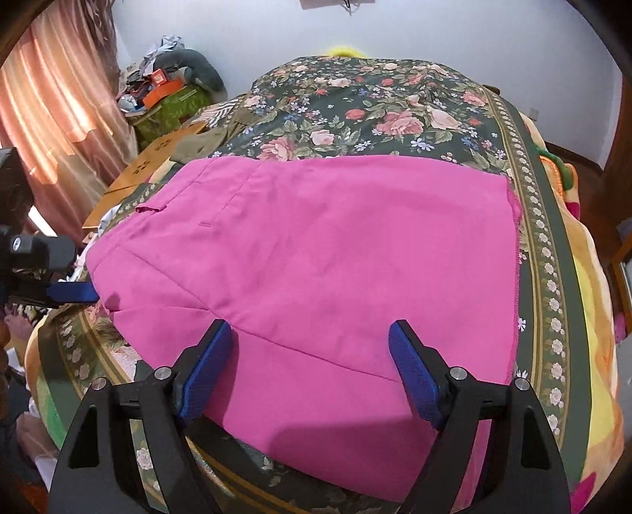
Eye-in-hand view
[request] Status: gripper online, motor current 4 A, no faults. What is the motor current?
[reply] 4 A
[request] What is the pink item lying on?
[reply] a floral tablecloth
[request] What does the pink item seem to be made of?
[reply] fabric
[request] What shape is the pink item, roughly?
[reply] roughly rectangular
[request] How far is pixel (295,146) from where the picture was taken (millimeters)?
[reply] That's 285mm.
